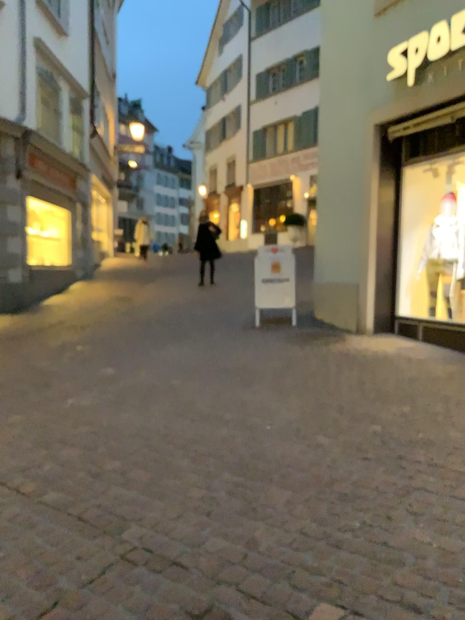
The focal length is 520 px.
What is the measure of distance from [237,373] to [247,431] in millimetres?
1309

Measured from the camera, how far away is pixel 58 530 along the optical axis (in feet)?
7.70

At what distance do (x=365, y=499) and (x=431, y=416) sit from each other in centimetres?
121

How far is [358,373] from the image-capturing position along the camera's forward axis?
14.9 ft

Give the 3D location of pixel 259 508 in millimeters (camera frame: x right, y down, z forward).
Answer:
(127, 946, 2408)

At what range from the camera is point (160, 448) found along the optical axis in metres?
3.18

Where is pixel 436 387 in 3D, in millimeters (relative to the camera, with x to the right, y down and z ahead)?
(1573, 649, 4023)

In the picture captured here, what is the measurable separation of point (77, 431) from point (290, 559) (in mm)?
1999

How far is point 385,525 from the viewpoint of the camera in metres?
2.21

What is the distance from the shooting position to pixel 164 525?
232 cm

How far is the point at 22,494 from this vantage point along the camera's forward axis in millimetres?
2719

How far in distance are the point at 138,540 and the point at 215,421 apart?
139cm

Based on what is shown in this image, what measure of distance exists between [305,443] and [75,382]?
2.38 meters

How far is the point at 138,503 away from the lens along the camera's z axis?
2.53 meters

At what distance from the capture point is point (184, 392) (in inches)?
167

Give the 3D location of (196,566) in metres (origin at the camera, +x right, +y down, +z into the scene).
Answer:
(-0.14, 1.02, 2.02)

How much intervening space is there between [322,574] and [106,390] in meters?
2.86

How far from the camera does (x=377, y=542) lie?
2092mm
